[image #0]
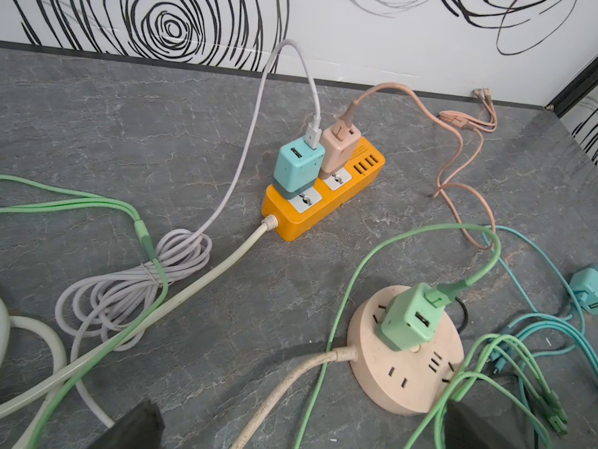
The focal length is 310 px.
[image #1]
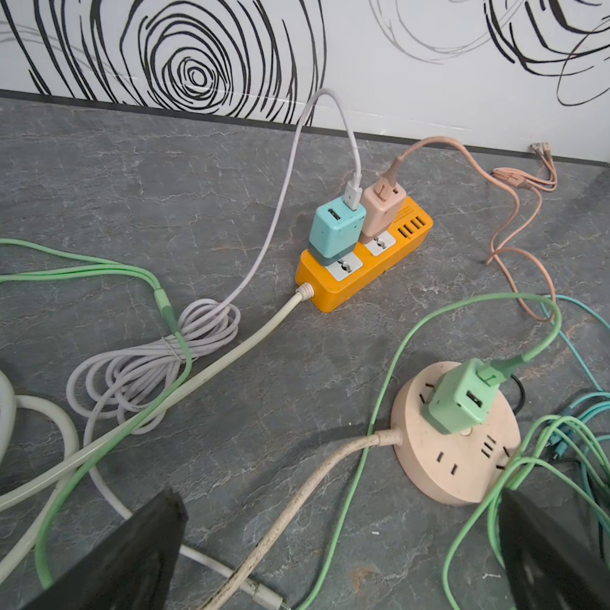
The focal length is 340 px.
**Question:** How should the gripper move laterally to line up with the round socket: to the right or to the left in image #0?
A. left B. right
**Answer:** B.

